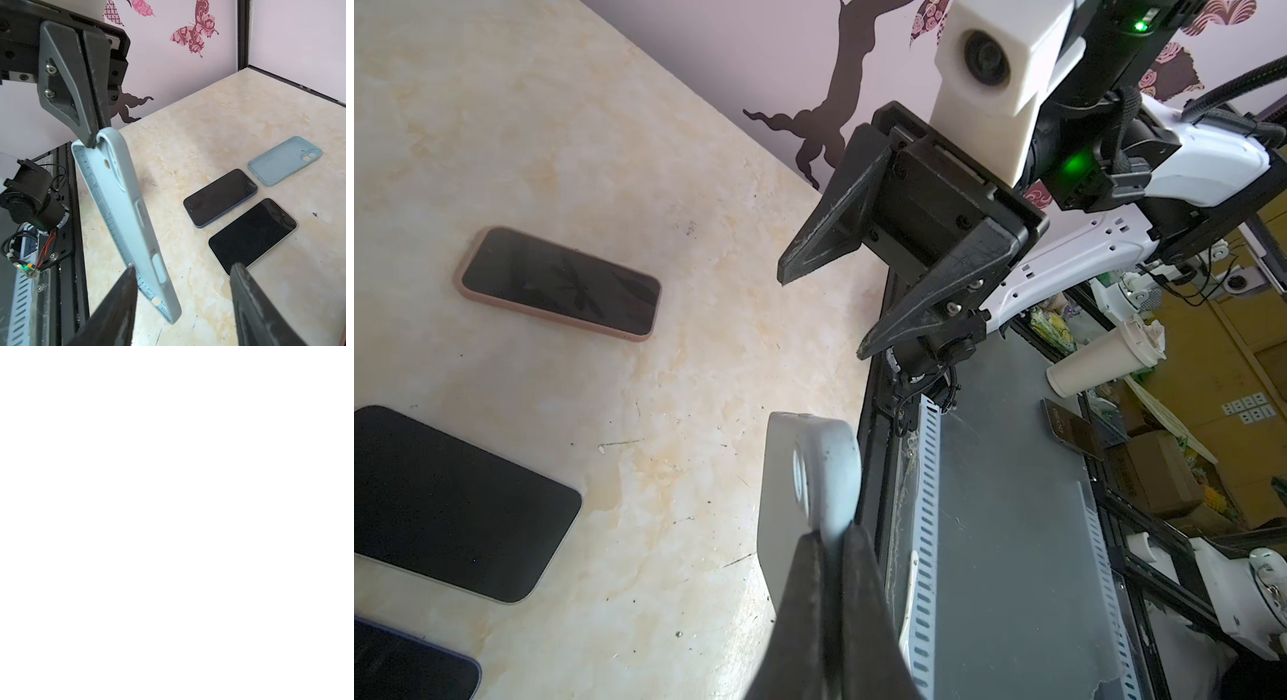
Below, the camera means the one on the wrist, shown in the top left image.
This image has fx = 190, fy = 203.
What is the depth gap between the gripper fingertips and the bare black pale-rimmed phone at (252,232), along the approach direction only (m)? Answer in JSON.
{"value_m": 0.188}
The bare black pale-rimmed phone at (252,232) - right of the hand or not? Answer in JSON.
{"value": true}
